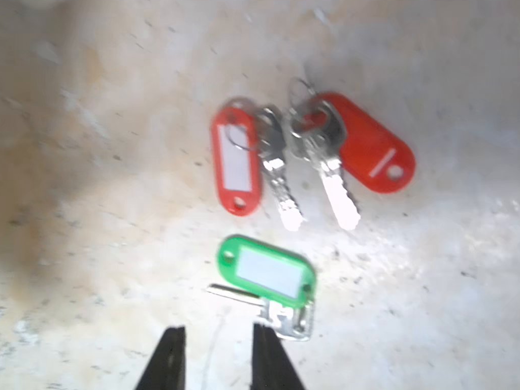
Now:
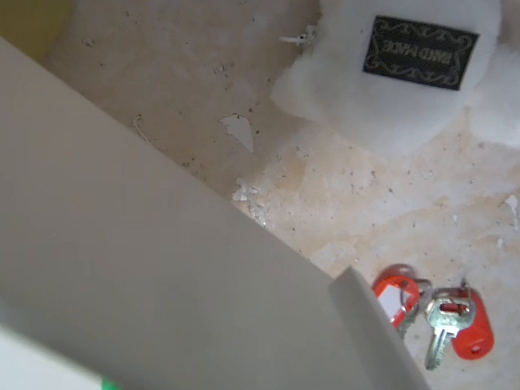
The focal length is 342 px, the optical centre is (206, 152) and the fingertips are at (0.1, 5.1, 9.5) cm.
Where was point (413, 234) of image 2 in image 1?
[220, 61]
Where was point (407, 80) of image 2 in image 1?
out of view
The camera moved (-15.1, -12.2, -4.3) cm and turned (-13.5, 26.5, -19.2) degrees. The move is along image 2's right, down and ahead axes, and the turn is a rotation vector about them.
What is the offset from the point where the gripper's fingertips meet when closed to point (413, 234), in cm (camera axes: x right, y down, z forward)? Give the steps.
Match in image 1: (220, 61)
Lens distortion: small
Without the rotation = (220, 61) rotated by (13.5, -26.5, 19.2) degrees = (100, -61)
Parallax in x = 100 − 413 = -313 px
Pixels from centre = 100 − 206 = -106 px
Depth = (focal length × move right − pixels from centre × move ahead) ÷ parallax = (342 × (-15.1) − (-106) × (-4.3)) ÷ (-313) = (-5164.2 − 455.8) ÷ (-313) = -5620 ÷ (-313) = 18.0 cm
Right of the camera ≈ 10.8 cm
Down from the camera ≈ 4.1 cm
From the fingertips = (right, down, depth) − fingertips = (10.8, 4.1, 18.0) − (0.1, 5.1, 9.5) = (10.7, -1.0, 8.5) cm
Would closing now pinch that exact spot? no
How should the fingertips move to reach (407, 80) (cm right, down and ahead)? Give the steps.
Match in image 1: out of view, so can't triangulate
Depth by eye ≈ 11.2 cm
Right of the camera ≈ 6.5 cm
Down from the camera ≈ -2.2 cm
From the fingertips = (right, down, depth) − fingertips = (6.5, -2.2, 11.2) − (0.1, 5.1, 9.5) = (6.4, -7.3, 1.7) cm
Would closing now pinch that exact spot? no
